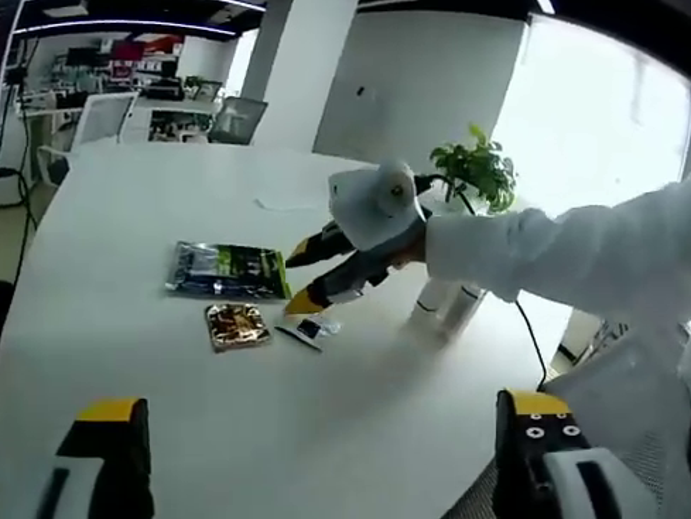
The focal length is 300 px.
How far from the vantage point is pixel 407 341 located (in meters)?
0.367

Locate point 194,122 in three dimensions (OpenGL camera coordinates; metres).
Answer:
(-1.283, 1.190, -2.133)

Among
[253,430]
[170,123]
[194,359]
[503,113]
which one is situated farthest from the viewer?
[503,113]

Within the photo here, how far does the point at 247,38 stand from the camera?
4.582m

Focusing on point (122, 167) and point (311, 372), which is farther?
point (122, 167)

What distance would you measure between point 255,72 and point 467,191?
8.865 feet

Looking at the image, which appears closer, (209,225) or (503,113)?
(209,225)

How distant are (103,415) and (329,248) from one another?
284 millimetres

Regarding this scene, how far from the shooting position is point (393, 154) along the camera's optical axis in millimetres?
3143

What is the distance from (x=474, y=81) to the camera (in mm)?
2343

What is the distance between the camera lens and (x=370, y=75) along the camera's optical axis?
319.7 cm

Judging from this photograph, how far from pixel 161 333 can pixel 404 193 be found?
0.263 m

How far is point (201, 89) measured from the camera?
10.251 ft

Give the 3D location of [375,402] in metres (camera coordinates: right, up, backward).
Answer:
(0.031, -0.141, -0.270)

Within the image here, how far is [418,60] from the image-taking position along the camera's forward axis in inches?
106.73

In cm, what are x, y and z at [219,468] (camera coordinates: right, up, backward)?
(-9.0, -15.6, -16.6)

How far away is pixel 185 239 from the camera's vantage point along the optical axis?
40.4 cm

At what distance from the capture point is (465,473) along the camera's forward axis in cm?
21.5

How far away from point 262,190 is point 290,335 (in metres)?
0.458

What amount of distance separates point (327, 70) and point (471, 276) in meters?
3.178

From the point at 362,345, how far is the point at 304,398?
10.6 cm

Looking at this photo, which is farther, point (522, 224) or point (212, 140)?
point (212, 140)

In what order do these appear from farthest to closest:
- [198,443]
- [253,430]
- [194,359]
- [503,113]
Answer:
[503,113], [194,359], [253,430], [198,443]
